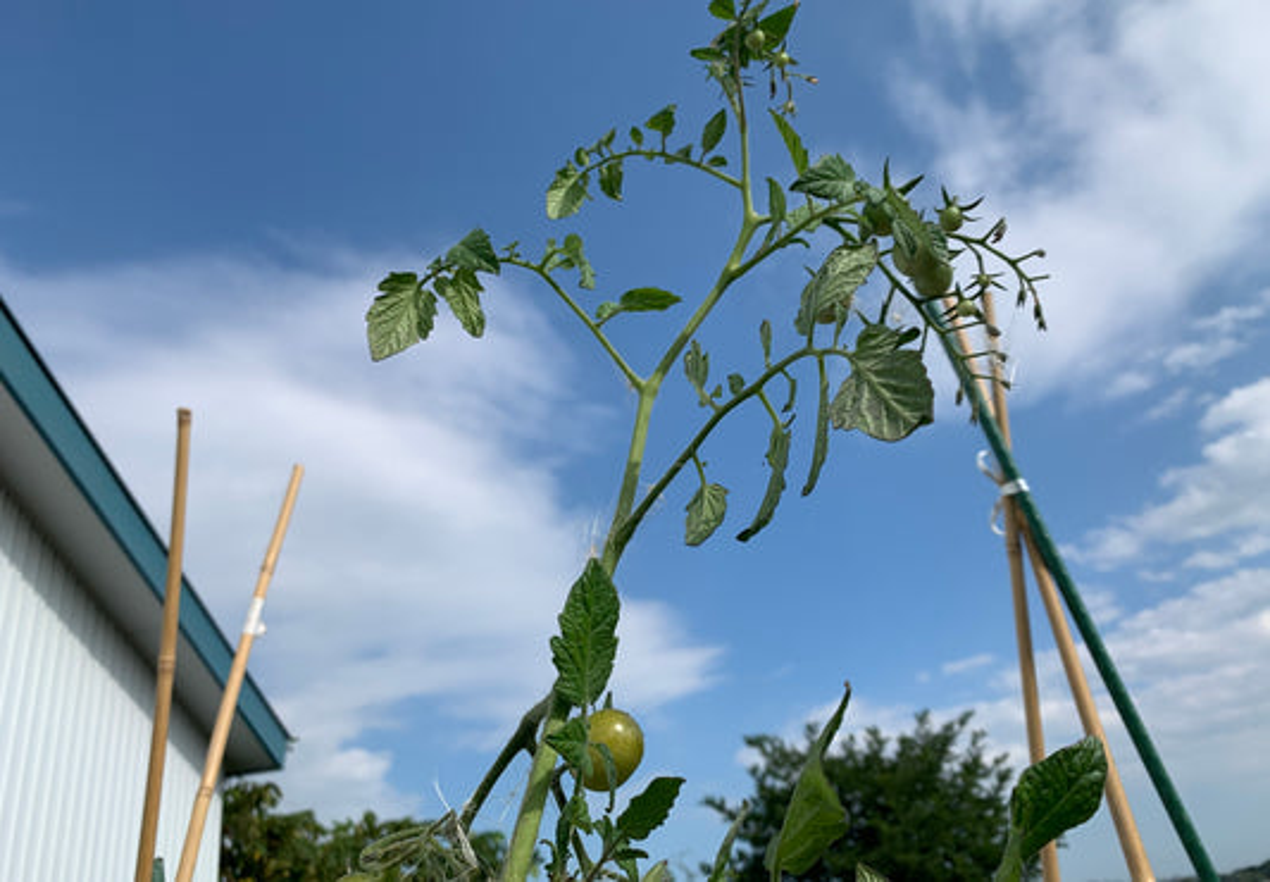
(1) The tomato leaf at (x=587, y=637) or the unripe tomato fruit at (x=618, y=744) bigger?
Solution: the tomato leaf
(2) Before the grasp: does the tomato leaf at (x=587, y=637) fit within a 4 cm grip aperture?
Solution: yes
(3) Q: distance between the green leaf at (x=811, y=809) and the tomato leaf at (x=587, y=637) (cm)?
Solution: roughly 9.9 cm
